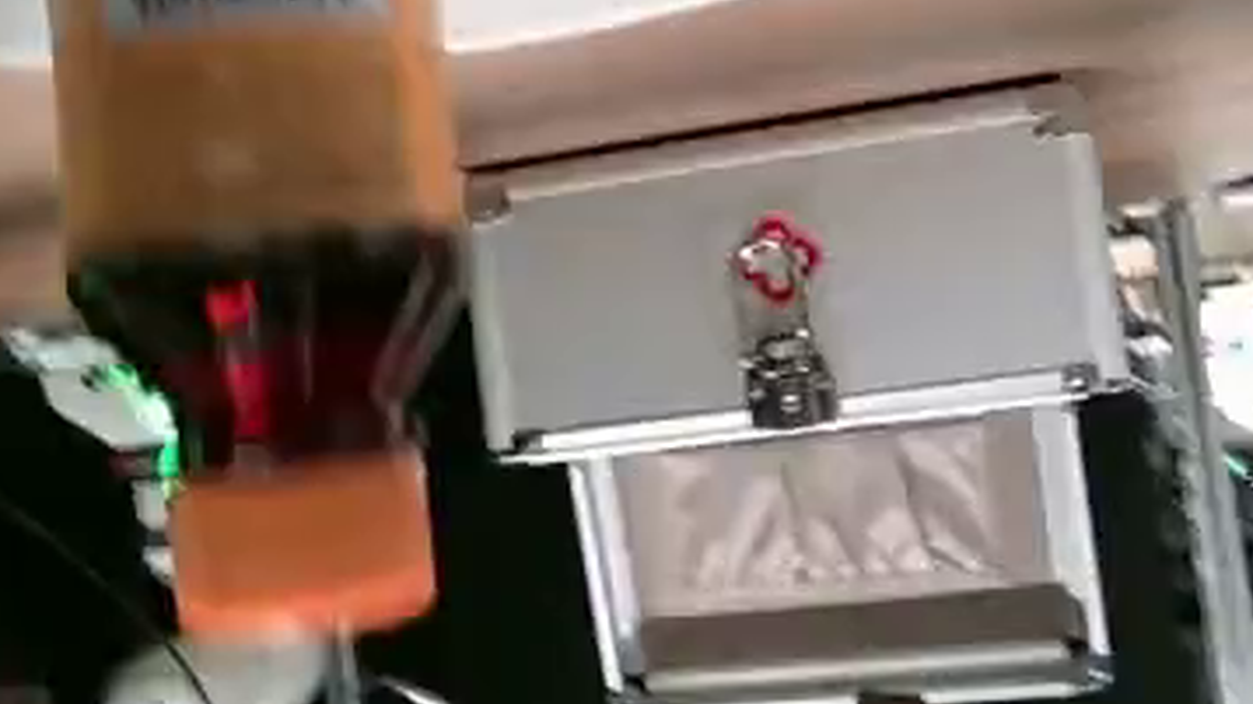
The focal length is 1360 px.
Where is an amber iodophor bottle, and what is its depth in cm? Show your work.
Pixel: (260, 162)
Opposite edges: (59, 163), (450, 131)
Size in the image = √((450 - 59)² + (163 - 131)²) = 392 px
Actual size ≈ 4.1 cm
Depth = focal length · actual size / size in the image = 1360 · 4.1 / 392 = 14.2 cm
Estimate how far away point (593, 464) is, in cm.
73.1
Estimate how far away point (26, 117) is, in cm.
35.2
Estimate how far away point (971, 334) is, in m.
0.51
